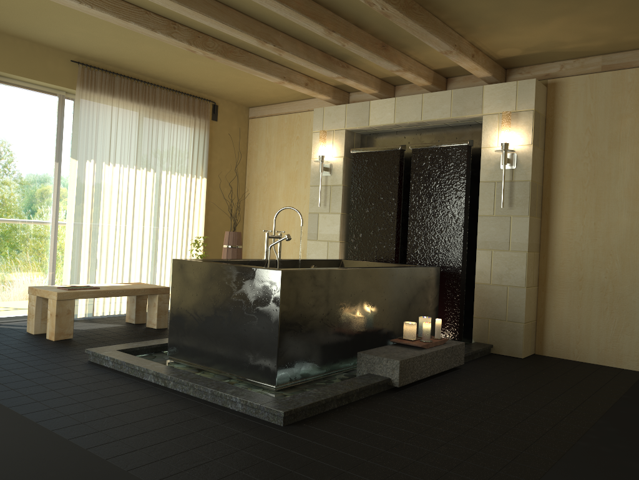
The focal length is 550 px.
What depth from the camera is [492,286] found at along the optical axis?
4.97m

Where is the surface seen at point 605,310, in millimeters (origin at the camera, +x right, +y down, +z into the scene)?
(2422, 666, 4685)

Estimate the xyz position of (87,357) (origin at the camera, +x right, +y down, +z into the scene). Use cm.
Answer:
(-170, 92, 404)

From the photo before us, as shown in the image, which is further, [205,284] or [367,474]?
[205,284]

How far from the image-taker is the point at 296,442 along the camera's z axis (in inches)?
101

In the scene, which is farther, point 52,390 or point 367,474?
point 52,390

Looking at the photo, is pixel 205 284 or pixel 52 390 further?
pixel 205 284

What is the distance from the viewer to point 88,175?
5.67m

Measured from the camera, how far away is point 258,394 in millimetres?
3047

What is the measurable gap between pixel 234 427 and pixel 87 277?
3588mm

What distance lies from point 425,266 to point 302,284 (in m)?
1.70

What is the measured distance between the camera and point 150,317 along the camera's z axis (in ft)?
17.6

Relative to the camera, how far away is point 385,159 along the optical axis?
5.74m

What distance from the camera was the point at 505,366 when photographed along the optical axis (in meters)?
4.44

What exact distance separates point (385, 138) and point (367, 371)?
3.14 metres

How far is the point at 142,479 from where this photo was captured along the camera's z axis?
2117 mm

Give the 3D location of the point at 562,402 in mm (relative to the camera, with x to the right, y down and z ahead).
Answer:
(1530, 1072, 3483)

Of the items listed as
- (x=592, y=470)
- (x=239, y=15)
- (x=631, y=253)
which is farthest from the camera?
(x=631, y=253)

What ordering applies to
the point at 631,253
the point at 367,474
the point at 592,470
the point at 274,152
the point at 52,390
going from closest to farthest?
the point at 367,474 < the point at 592,470 < the point at 52,390 < the point at 631,253 < the point at 274,152

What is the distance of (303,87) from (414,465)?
4.28 meters

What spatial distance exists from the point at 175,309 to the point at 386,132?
3216 mm

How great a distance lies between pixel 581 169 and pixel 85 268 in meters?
4.85

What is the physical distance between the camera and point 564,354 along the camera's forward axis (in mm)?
4874
